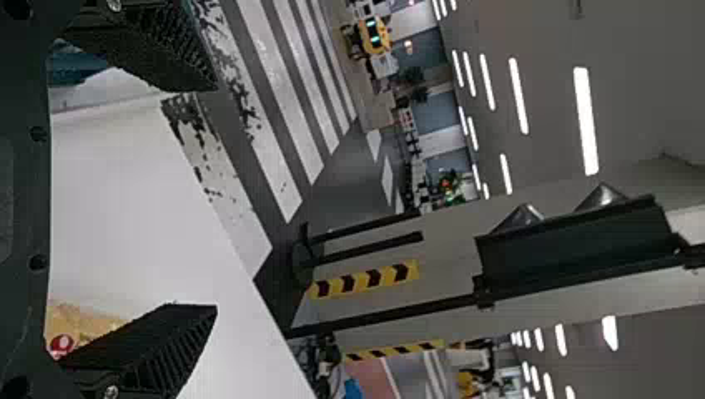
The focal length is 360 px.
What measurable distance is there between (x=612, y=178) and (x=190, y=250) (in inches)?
116.43

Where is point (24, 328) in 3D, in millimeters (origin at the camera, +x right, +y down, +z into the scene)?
(-106, 42, 116)

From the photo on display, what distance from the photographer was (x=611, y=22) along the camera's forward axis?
285.6 cm

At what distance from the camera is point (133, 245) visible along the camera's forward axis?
1.350ft

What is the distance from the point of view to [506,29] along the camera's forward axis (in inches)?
220.53

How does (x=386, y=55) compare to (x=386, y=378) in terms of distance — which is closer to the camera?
(x=386, y=378)

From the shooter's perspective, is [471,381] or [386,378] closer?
[386,378]

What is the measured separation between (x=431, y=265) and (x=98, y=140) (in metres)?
2.197

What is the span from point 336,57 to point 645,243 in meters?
5.243

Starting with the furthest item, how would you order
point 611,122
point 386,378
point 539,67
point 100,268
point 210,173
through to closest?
point 539,67, point 386,378, point 611,122, point 210,173, point 100,268

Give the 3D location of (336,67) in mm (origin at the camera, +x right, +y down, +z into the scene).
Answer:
(-249, -2044, 5630)

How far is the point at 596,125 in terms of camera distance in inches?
139.28

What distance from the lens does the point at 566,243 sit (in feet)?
4.851

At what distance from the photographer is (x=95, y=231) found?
37.0 cm

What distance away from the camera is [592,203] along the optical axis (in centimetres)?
159.3

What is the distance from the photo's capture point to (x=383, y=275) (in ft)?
7.918

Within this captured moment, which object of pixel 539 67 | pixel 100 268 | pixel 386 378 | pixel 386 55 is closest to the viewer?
pixel 100 268

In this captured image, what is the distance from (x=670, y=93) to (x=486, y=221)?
4.845ft

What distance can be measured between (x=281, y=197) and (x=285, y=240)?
1.069 feet

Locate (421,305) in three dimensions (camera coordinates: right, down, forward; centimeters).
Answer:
(30.4, 47.4, 159.2)

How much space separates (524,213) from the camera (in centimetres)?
170.1

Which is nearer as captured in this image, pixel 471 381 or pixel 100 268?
pixel 100 268

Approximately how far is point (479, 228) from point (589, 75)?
2.117 metres
